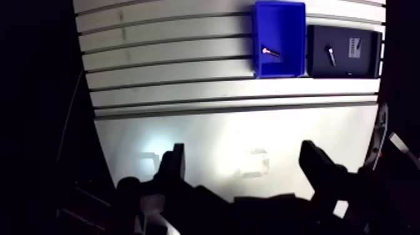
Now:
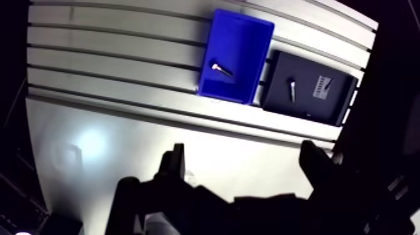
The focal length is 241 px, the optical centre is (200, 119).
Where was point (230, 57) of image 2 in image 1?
[275, 40]
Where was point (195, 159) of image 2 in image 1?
[264, 136]
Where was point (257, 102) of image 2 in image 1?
[306, 73]
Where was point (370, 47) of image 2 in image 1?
[384, 3]
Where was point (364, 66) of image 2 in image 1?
[384, 20]
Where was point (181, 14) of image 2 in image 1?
[223, 12]
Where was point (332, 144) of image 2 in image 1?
[376, 96]
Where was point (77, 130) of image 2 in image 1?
[151, 137]
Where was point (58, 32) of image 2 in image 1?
[113, 53]
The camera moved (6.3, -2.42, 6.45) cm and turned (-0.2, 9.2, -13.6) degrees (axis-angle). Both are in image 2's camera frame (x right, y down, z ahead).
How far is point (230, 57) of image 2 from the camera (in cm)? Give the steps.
Match in image 1: (275, 40)
Lens distortion: too large to triangulate
Estimated depth ≈ 46.1 cm
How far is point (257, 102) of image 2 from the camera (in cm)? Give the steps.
Match in image 1: (306, 73)
Lens distortion: too large to triangulate
Estimated depth ≈ 50.7 cm
